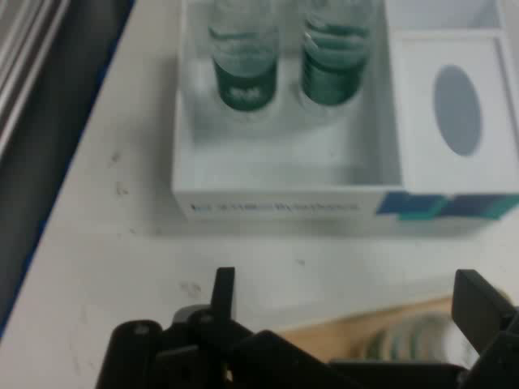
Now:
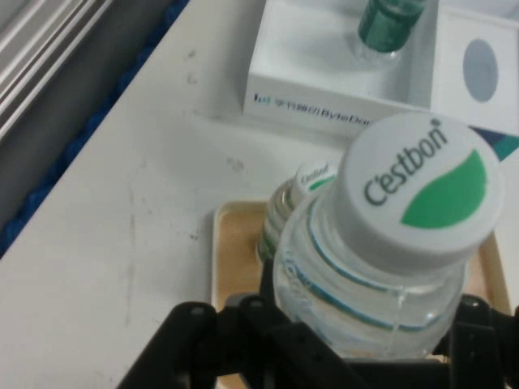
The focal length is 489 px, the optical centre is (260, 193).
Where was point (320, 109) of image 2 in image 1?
[272, 205]
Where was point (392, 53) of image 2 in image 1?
[348, 101]
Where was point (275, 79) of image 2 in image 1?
[206, 192]
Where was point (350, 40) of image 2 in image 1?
[296, 91]
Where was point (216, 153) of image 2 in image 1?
[165, 279]
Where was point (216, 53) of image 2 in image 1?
[143, 148]
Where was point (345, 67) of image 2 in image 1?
[298, 127]
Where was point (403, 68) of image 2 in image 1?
[366, 110]
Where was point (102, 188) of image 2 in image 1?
[40, 359]
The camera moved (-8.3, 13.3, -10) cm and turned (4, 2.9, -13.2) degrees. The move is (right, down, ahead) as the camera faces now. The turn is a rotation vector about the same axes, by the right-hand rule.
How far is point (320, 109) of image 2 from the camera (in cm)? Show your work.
In image 1: (272, 205)
Lens distortion: small
Without the rotation = (272, 205) rotated by (-4, -2.9, 13.2) degrees = (240, 239)
Disparity in y = 239 - 109 = 130 px
Pixels from centre = 239 - 193 = 46 px
Depth = (focal length * move down - pixels from centre * move ahead) / disparity = (489 * 13.3 - 46 * (-10)) / 130 = (6503.7 - (-460)) / 130 = 6963.7 / 130 = 53.6 cm
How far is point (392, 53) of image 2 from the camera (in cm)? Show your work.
In image 1: (348, 101)
Lens distortion: small
Without the rotation = (348, 101) rotated by (-4, -2.9, 13.2) degrees = (337, 156)
Disparity in y = 156 - 53 = 103 px
Pixels from centre = 156 - 193 = -37 px
Depth = (focal length * move down - pixels from centre * move ahead) / disparity = (489 * 13.3 - (-37) * (-10)) / 103 = (6503.7 - 370) / 103 = 6133.7 / 103 = 59.6 cm
